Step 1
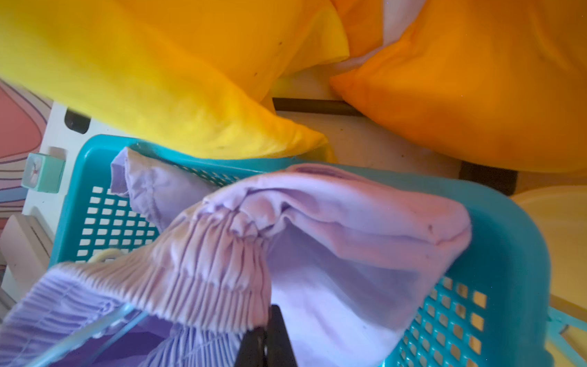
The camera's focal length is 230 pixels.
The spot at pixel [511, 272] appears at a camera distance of 115 mm.
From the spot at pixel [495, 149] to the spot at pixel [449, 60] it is 64 mm.
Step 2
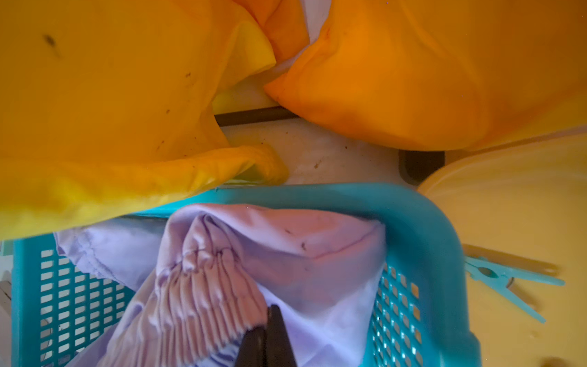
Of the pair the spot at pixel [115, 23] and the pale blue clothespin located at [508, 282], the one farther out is the pale blue clothespin located at [508, 282].
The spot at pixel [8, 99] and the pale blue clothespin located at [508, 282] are 285 mm apart.
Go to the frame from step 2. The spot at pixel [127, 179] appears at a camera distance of 69 mm.
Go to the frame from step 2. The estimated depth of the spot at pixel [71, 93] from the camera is 72 mm.
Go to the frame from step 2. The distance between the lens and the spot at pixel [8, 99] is 56 mm.
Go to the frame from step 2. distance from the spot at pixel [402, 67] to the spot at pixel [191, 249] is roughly 140 mm
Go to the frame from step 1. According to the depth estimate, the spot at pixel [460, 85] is 160 mm from the camera.
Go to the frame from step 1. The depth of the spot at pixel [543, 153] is 131 mm.
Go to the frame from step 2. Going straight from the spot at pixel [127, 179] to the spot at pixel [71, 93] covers 36 mm.
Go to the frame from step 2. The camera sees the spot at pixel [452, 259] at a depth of 104 mm.
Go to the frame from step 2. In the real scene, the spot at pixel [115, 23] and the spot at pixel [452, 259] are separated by 162 mm, point to point.
